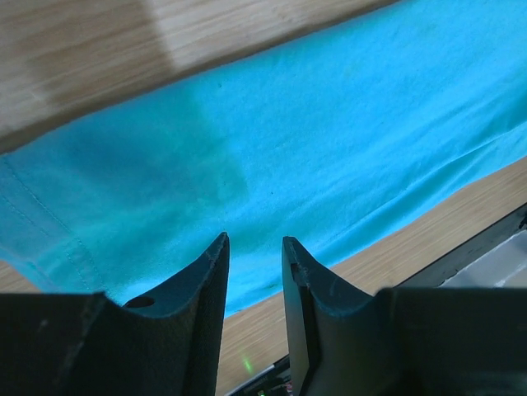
> 3 centimetres forward along the gripper axis — would that still leave it short of the turquoise cloth at column 324, row 139?
A: Yes
B: No
A
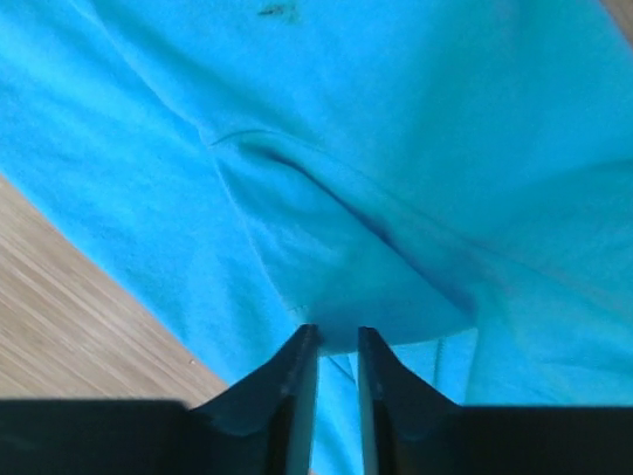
> 2.2 centimetres forward along the gripper axis — would that still leave it short of the cloth at column 467, row 178?
A: Yes
B: No
A
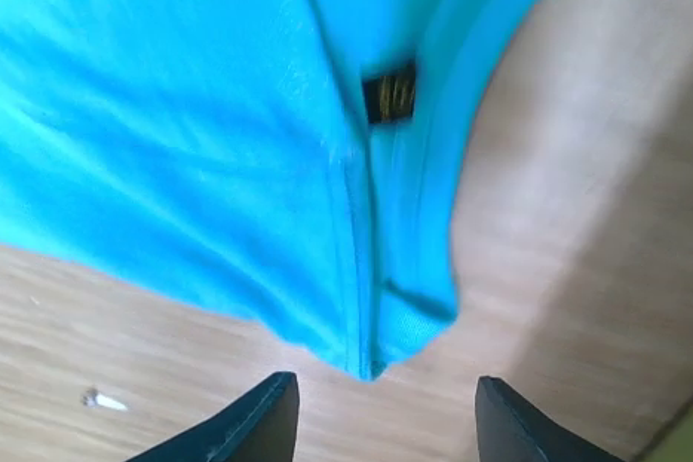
> 5 centimetres forward along the gripper axis — would that still leave it short of the small dark label at column 389, row 94?
A: No
B: Yes
B
